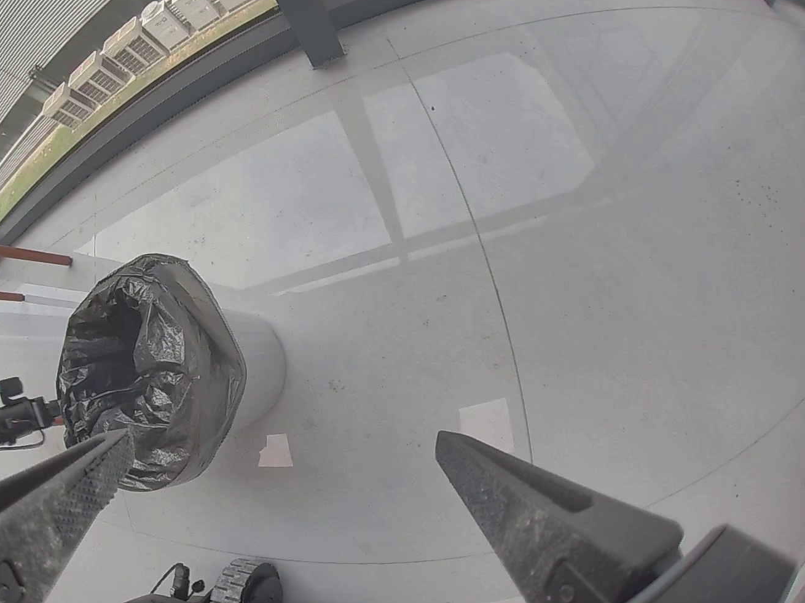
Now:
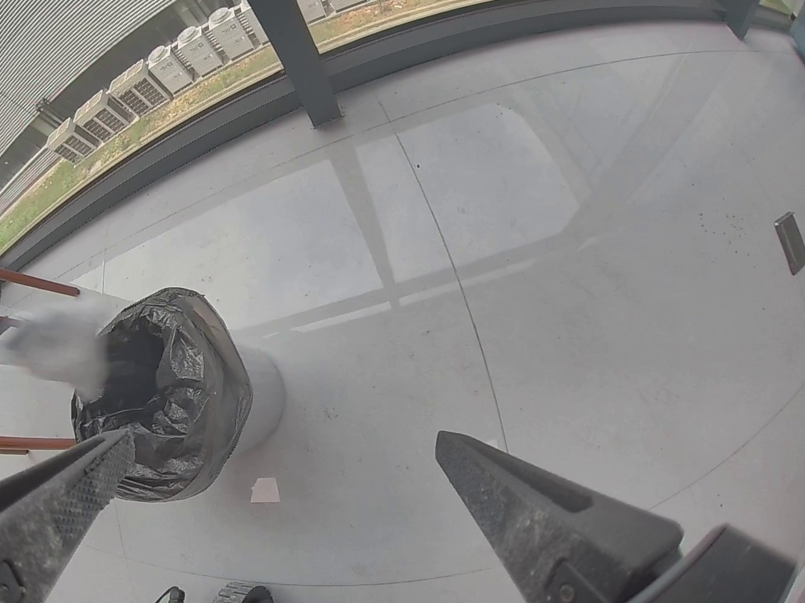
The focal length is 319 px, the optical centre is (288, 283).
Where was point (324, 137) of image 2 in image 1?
[325, 77]
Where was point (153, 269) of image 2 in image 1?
[145, 232]
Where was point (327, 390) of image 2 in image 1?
[332, 360]
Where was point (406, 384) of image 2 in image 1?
[419, 354]
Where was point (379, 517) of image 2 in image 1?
[387, 495]
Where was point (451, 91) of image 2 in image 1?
[467, 27]
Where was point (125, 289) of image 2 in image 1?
[117, 254]
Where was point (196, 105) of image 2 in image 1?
[189, 54]
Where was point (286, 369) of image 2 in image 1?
[287, 338]
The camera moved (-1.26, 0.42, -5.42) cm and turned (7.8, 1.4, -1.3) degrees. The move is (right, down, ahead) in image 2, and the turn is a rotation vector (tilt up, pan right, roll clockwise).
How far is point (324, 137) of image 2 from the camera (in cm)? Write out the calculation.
In image 1: (325, 77)
Lens distortion: too large to triangulate
Depth ~ 61.5 cm
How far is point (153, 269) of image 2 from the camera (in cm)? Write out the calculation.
In image 1: (145, 232)
Lens distortion: too large to triangulate
Depth ~ 71.3 cm
